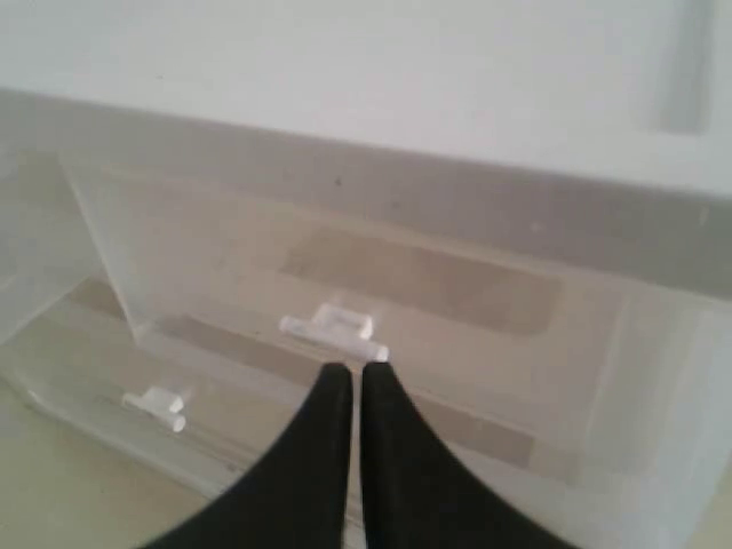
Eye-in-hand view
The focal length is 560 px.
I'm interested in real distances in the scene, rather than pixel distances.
direct distance point (620, 26)–point (66, 398): 35.4 centimetres.
point (117, 162) to point (216, 356) dist: 7.5 centimetres.
point (566, 216) depth from viewpoint: 9.6 centimetres.
